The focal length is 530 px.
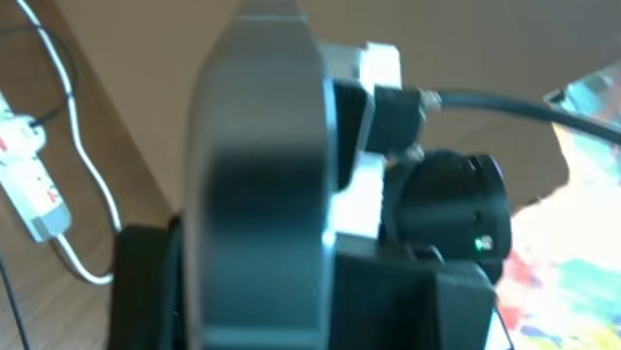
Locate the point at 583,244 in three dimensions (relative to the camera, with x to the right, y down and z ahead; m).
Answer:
(1.172, 0.302, 2.339)

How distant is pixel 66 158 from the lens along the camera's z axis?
71.2 centimetres

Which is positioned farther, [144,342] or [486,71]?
[486,71]

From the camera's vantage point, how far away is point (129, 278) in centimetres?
14.7

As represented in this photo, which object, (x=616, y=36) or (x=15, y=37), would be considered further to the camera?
(x=616, y=36)

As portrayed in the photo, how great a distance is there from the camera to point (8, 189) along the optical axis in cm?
58.7

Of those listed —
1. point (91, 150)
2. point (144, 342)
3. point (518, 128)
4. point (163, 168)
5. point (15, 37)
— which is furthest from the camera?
point (163, 168)

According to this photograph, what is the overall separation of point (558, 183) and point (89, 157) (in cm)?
72.9

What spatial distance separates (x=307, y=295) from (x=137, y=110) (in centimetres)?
89.1

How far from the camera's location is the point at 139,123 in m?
0.894

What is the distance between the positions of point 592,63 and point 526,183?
19.8 cm

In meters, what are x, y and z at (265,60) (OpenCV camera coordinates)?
(-0.005, -0.013, 0.060)

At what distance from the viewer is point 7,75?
0.663 m

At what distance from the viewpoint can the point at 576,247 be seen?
2346mm

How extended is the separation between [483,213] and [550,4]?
2.148 ft

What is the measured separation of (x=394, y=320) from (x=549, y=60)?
2.424ft

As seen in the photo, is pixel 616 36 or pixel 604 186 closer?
pixel 616 36

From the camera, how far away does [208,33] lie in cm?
83.4

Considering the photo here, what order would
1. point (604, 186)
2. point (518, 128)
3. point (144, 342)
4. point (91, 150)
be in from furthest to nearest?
point (604, 186), point (518, 128), point (91, 150), point (144, 342)

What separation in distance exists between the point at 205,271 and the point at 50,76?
808 mm

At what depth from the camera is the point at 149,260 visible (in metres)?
0.152

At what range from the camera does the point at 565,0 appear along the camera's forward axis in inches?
30.55

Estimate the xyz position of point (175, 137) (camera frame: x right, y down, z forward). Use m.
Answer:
(-0.235, -0.064, 0.892)
